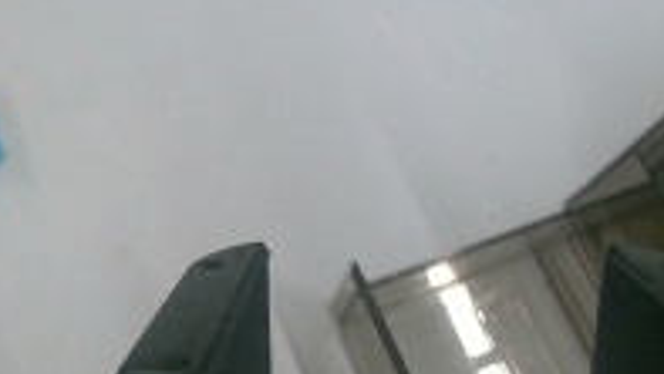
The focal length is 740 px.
which of the surface at [460, 230] and the surface at [662, 18] does the camera see from farther away
(A) the surface at [662, 18]
(B) the surface at [460, 230]
(A)
Give me the range from the camera to the surface at [82, 213].
(A) 9.8 cm
(B) 5.0 cm
(C) 38.2 cm
(D) 19.3 cm
(D)
How far off is the surface at [139, 267] from whoever took this picture?
(A) 19.0 cm
(B) 10.6 cm
(A)
what depth is the surface at [470, 352] at
(A) 43.8 cm
(B) 19.9 cm
(C) 4.1 cm
(D) 9.1 cm
(B)
Tell me the distance between the camera and the surface at [65, 21].
(A) 22.1 cm
(B) 31.7 cm
(A)
Estimate how far the surface at [470, 352] lies from the surface at [460, 230] in the physical scene.
(A) 3.7 cm
(B) 2.2 cm
(A)
